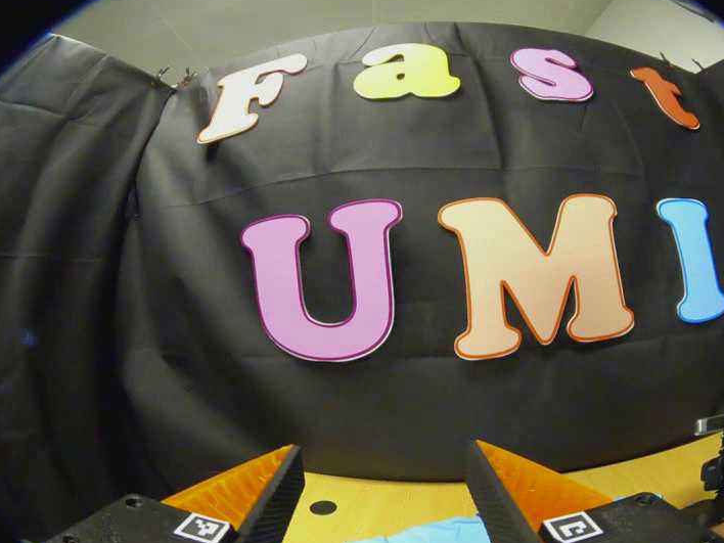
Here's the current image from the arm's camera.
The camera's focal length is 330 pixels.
How far does the camera sit from point column 232, row 412 in cm?
around 59.7 cm
How far does the camera sit from point column 342, row 137 in cm?
around 63.2 cm
How far does the camera sit from point column 301, row 76 in cm?
around 72.8 cm
How far does the camera sit from point column 350, row 443 in cm?
around 53.9 cm
How far does the camera sit from point column 411, row 312 in cm?
around 51.6 cm
How far does the camera sit from point column 490, row 393 in cm?
around 47.7 cm
Give me the range from the camera to point column 450, row 244. Answer in cm.
around 51.4 cm
Between point column 301, row 76 and point column 411, row 312, how far is it in cm?
around 75.8 cm
